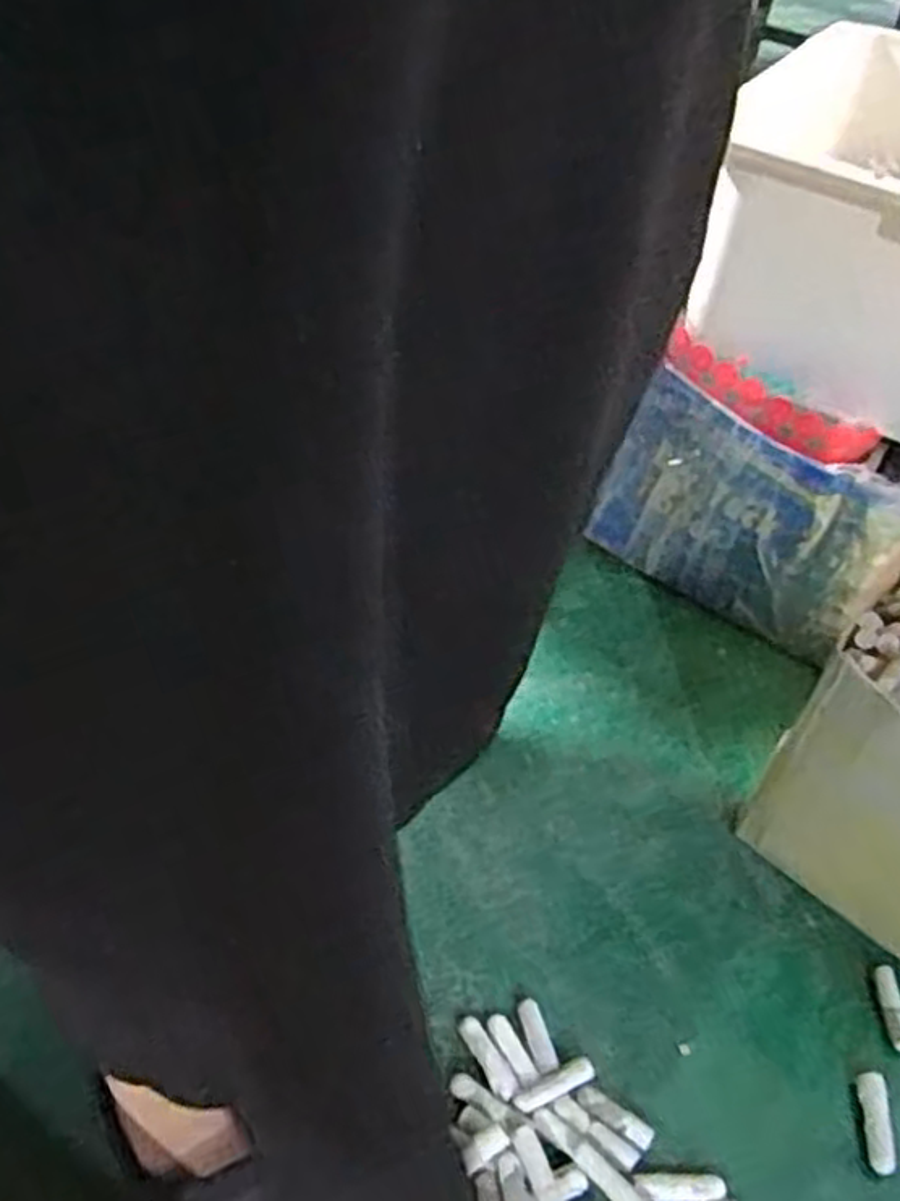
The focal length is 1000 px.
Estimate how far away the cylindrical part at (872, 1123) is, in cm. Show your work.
Edges: (867, 1070), (883, 1178)
Actual size ≈ 4.2 cm
Size in pixels = sqrt((883 - 867)^2 + (1178 - 1070)^2) = 109 px
Depth = focal length * actual size / size in pixels = 1000 * 4.2 / 109 = 38.5 cm
